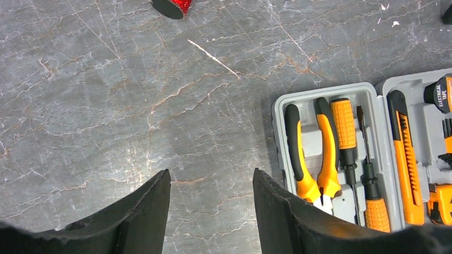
Question: If I wanted my jaws lined up with the tape measure, how far would I slide sideways?
A: 10.7 in to the right B: 10.7 in to the left
Answer: A

Question: Is the gripper more to the left than the pliers is?
A: No B: Yes
Answer: B

Question: How far must you still advance to be level with the pliers?
A: 2.2 in B: 4.1 in
Answer: A

Question: How far does the arm still need to advance before the fingertips are even with the tape measure?
A: 3.6 in B: 6.2 in C: 2.2 in
Answer: C

